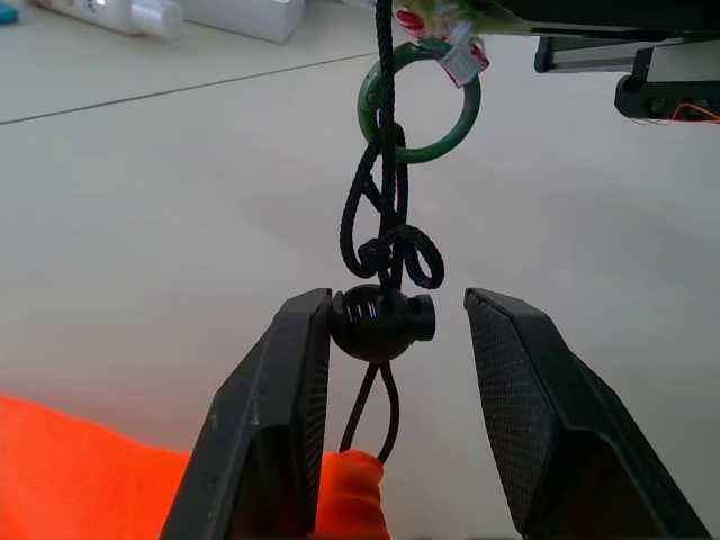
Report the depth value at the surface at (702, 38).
8.8 centimetres.
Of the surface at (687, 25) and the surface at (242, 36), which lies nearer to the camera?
The surface at (687, 25).
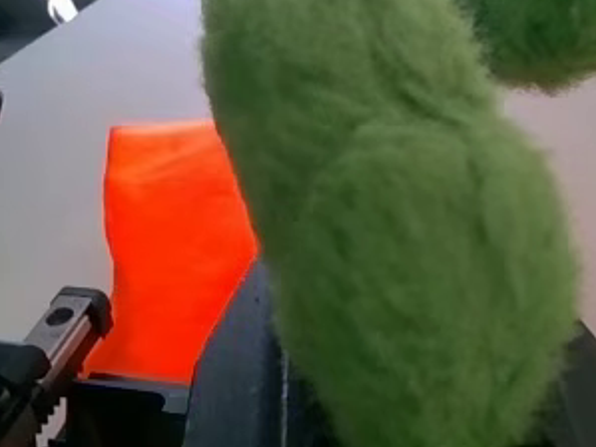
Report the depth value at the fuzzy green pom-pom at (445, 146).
5.7 centimetres.
